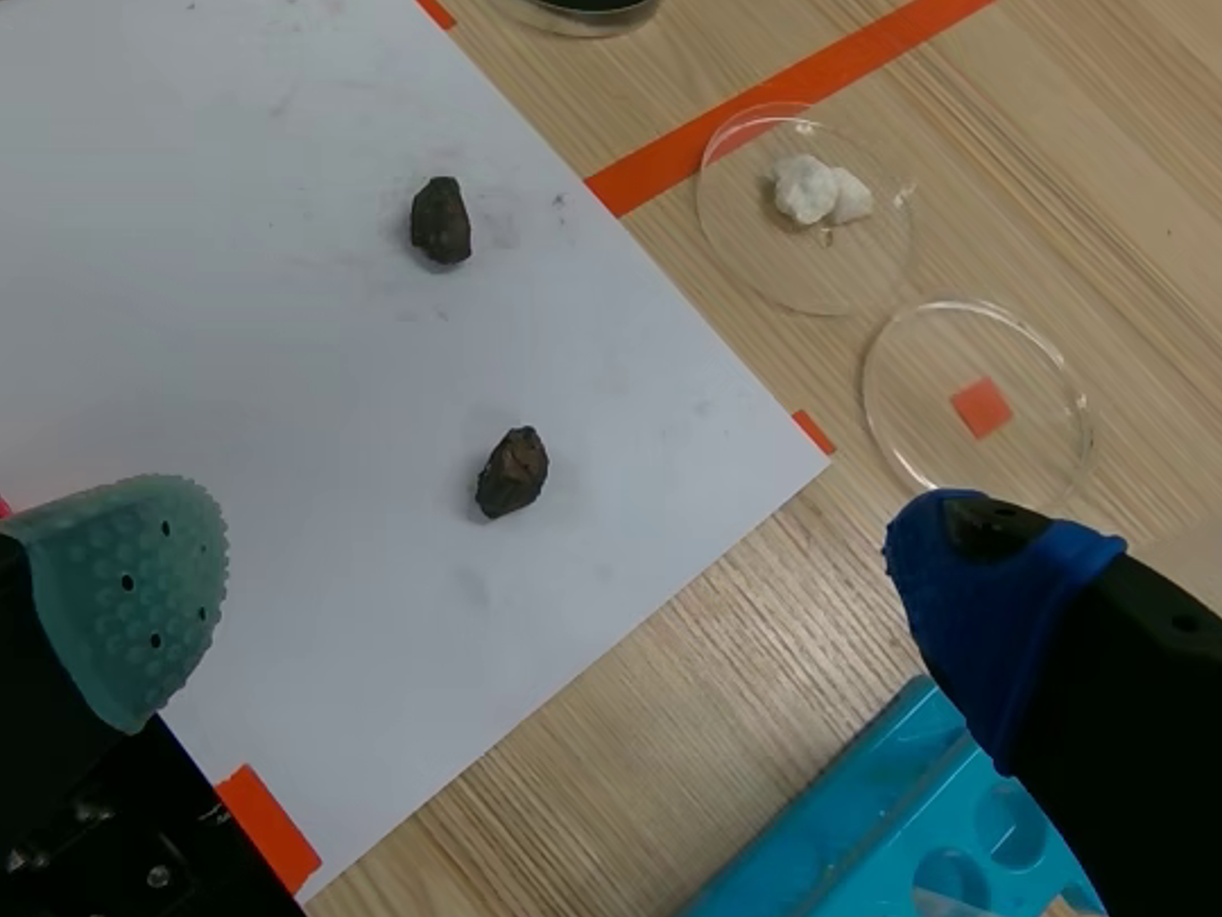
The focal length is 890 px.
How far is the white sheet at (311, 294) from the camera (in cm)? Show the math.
Actual size ~ 19.9 cm
Edge pixels: (87, 486), (521, 116)
Size in the image = sqrt((521 - 87)**2 + (486 - 116)**2) = 570 px
Distance from the camera = focal length * actual size / size in the image = 890 * 19.9 / 570 = 31.1 cm
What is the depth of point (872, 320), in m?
0.34
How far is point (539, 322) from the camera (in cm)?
30.9
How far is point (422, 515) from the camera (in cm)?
27.7
